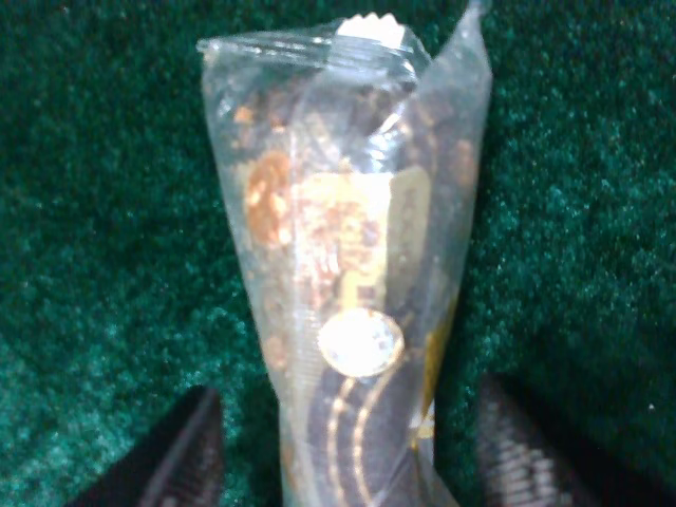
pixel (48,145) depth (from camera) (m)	0.126
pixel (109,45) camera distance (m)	0.122
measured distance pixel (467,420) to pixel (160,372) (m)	0.070
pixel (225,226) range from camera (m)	0.132
